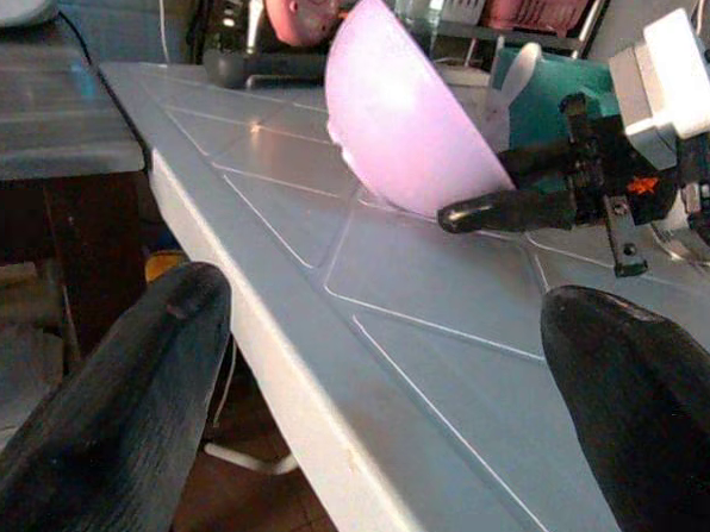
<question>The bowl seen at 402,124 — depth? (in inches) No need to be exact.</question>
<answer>About 9 in from the camera.</answer>
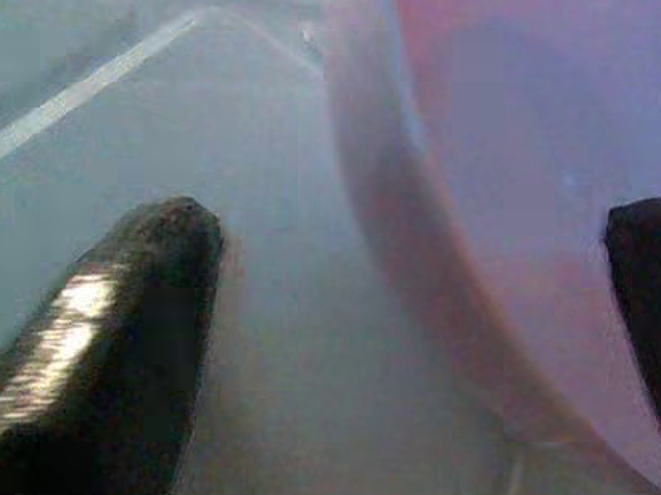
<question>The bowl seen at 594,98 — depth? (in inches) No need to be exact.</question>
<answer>About 6 in from the camera.</answer>
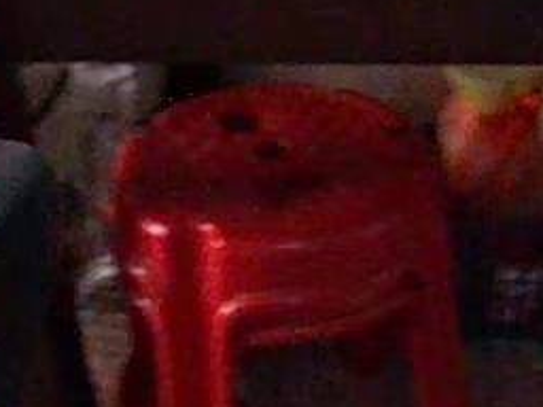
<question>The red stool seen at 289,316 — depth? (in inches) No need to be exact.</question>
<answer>About 29 in from the camera.</answer>
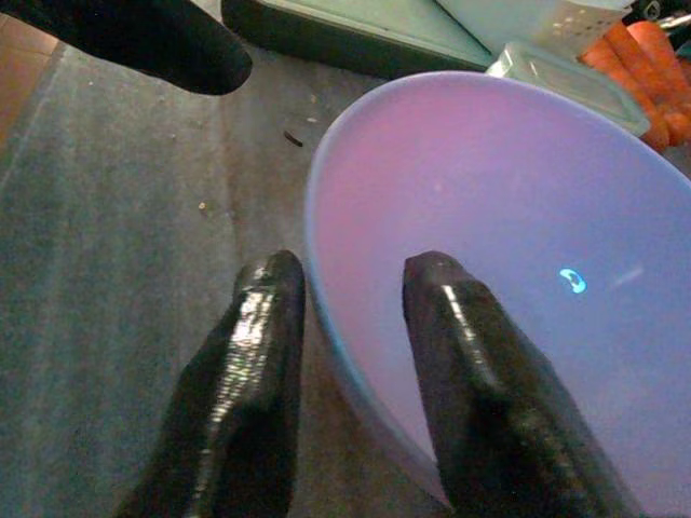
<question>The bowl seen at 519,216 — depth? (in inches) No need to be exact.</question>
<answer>About 7 in from the camera.</answer>
